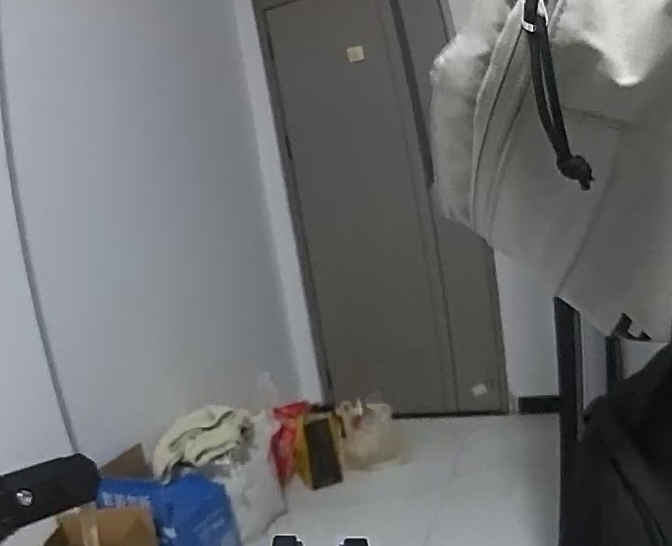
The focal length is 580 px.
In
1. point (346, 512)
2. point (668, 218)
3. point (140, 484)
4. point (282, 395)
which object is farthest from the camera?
point (282, 395)

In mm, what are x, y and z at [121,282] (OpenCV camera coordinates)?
(-608, 10, 1563)

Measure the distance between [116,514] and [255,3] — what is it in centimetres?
226.5

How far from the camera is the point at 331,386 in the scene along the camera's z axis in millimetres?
2630

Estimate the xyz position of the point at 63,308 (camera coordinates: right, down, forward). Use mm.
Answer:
(-687, 65, 1341)

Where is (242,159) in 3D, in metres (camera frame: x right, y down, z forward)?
(-0.383, -0.486, 2.368)

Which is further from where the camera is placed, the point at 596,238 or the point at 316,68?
the point at 316,68

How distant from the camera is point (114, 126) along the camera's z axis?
1.624 metres

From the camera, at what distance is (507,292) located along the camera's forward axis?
7.482 ft

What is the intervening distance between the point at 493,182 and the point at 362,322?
231.0cm

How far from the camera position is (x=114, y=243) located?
5.135 feet

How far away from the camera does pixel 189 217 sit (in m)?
1.941

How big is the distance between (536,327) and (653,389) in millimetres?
1984

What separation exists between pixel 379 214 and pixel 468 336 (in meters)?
0.635

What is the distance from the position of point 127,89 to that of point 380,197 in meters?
1.146

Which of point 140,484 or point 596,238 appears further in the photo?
point 140,484

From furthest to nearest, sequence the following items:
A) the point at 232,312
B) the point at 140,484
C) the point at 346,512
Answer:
1. the point at 232,312
2. the point at 346,512
3. the point at 140,484

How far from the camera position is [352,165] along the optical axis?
2451 millimetres

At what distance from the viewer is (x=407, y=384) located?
2495 mm

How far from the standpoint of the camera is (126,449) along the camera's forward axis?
57.20 inches

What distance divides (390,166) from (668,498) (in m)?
2.192

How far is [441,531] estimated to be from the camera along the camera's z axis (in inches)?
57.85
